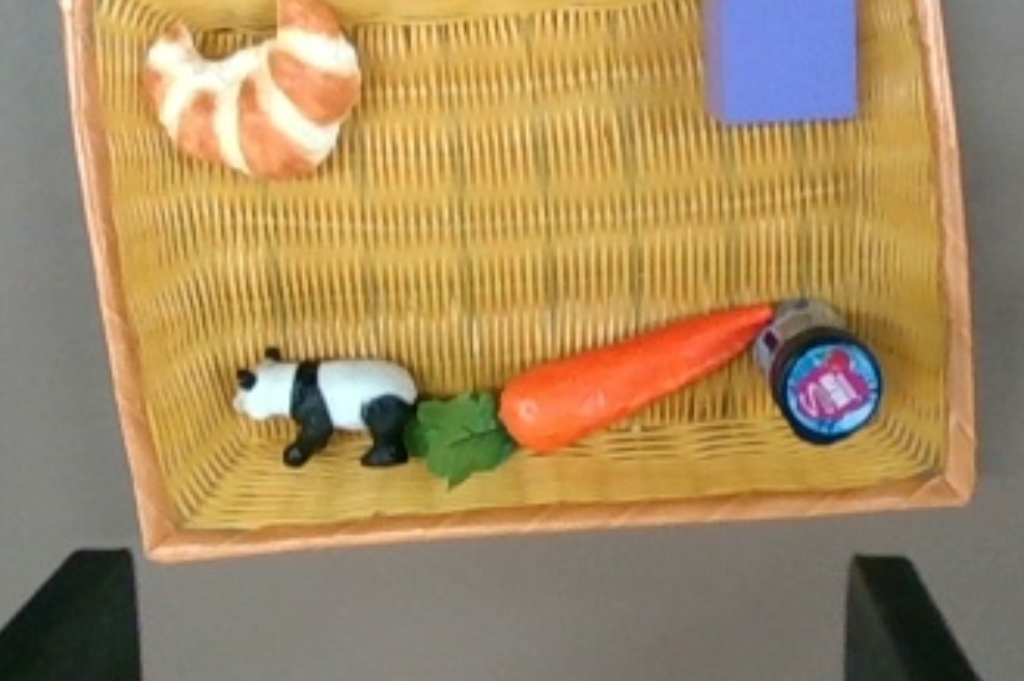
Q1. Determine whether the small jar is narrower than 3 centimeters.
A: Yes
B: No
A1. B

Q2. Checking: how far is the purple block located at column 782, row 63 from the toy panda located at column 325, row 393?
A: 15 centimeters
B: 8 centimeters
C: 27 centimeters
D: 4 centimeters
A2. C

